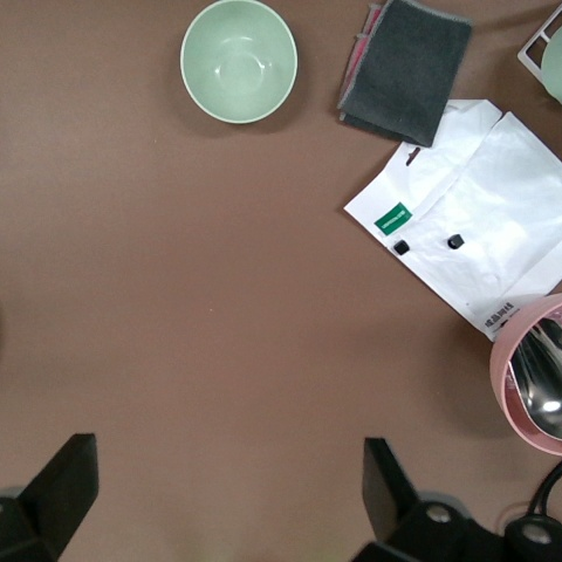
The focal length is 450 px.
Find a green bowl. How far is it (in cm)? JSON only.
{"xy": [238, 59], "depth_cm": 50.4}
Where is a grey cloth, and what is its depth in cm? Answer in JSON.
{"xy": [406, 72], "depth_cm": 50.4}
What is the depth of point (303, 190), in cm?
54.8
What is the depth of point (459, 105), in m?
0.527
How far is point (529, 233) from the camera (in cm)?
55.8
